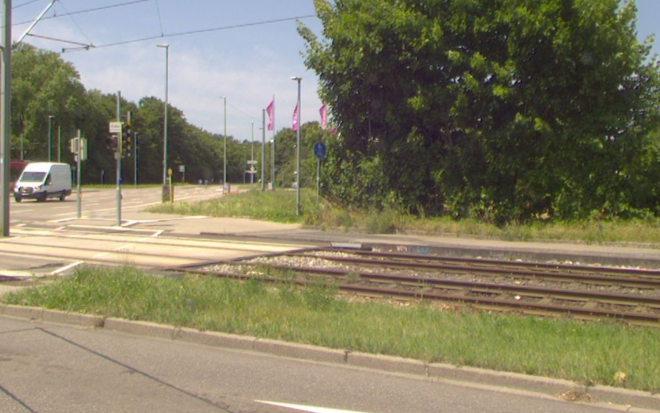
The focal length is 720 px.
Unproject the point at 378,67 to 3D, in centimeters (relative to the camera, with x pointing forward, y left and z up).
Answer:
(2371, -160, 440)

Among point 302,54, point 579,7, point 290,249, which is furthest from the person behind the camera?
point 302,54

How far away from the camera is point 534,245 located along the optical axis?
20.0 metres

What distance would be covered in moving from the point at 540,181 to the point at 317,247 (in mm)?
8642

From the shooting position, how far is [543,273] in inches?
529

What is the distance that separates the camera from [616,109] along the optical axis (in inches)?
863

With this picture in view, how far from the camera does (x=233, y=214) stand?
30.2 meters

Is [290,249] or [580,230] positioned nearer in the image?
[290,249]

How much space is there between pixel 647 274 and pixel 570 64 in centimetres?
983

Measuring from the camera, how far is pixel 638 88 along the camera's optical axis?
72.8 feet

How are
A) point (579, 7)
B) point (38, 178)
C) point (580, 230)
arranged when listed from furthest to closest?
point (38, 178), point (580, 230), point (579, 7)

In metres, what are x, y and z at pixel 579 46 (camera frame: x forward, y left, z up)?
(20.80, -7.19, 4.45)

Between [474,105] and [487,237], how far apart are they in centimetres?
421

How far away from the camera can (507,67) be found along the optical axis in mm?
23127

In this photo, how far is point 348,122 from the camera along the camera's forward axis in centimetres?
2713

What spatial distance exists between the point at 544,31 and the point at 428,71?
429 cm

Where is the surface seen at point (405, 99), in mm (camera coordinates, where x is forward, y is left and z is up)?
(24807, -2608, 3530)

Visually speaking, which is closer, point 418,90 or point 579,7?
point 579,7

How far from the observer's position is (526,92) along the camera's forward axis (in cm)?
2223

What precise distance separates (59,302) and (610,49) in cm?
1798

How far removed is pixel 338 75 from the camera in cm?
2664

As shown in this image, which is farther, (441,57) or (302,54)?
(302,54)

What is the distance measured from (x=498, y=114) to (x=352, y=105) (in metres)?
5.59
